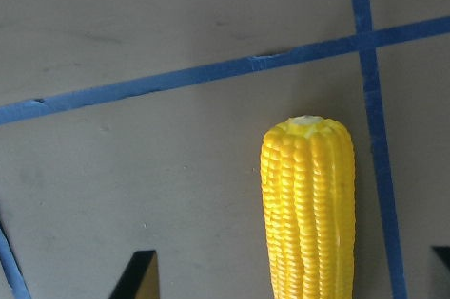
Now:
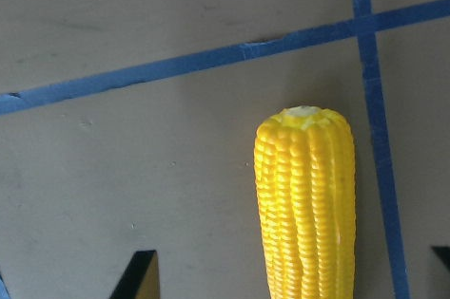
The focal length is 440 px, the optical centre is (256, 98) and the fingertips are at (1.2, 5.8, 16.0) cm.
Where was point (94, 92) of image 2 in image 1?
[113, 99]
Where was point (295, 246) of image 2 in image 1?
[297, 246]
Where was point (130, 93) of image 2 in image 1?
[146, 101]
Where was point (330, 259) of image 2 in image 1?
[330, 260]
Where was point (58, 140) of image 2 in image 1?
[78, 143]
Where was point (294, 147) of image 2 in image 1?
[297, 153]
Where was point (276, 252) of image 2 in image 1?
[279, 252]
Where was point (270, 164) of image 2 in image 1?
[275, 169]
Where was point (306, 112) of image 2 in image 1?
[310, 121]
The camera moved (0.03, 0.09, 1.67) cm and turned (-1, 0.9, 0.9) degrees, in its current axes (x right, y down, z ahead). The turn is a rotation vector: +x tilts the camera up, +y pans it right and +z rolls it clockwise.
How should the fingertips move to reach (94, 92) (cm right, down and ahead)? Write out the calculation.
Same point in image 1: (113, 99)
Lens distortion: small
Corrected for the turn = (113, 99) rotated by (1, -0.9, -0.9) degrees = (105, 94)
Disparity in x = 105 - 94 = 11 px
Pixels from centre = 105 - 256 = -151 px
Depth = (focal length * move right - pixels from centre * move ahead) / disparity = (440 * 0.03 - (-151) * 1.67) / 11 = (13.2 - (-252.17)) / 11 = 265.37 / 11 = 24.1 cm
Right of the camera = (x - centre x) * depth / focal length = (94 - 256) * 24.1 / 440 = -8.9 cm
Down from the camera = (y - centre y) * depth / focal length = (92 - 98) * 24.1 / 440 = -0.3 cm
Offset = (right, down, depth) - fingertips = (-8.9, -0.3, 24.1) - (1.2, 5.8, 16.0) = (-10.1, -6.1, 8.1) cm
If I closed now, would that point be between the fingertips? no
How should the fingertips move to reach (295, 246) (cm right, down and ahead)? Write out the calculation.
Same point in image 1: (297, 246)
Lens distortion: small
Corrected for the turn = (297, 246) rotated by (1, -0.9, -0.9) degrees = (292, 237)
Disparity in y = 237 - 246 = -9 px, too small to triangulate
Estimated depth: about 21.7 cm
Right of the camera = (x - centre x) * depth / focal length = (295 - 256) * 21.7 / 440 = 1.9 cm
Down from the camera = (y - centre y) * depth / focal length = (246 - 98) * 21.7 / 440 = 7.3 cm
Offset = (right, down, depth) - fingertips = (1.9, 7.3, 21.7) - (1.2, 5.8, 16.0) = (0.7, 1.5, 5.7) cm
If I closed now, would that point be between the fingertips? no
